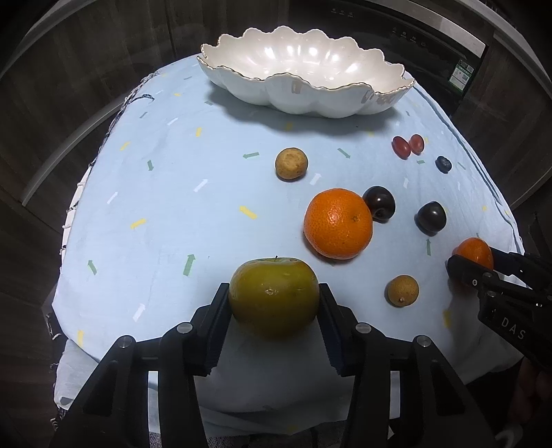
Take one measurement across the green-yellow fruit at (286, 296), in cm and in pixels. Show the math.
Real size ≈ 4.4 cm
Opposite edges: (230, 302), (319, 294)
Apparent size = sqrt((319 - 230)^2 + (302 - 294)^2) = 89 px
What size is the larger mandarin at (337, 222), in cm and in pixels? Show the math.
Real size ≈ 4.5 cm
Opposite edges: (337, 188), (337, 259)
Apparent size = 259 - 188 = 71 px
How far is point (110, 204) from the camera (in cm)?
15.9
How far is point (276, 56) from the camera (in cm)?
26.6
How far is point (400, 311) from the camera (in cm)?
12.8
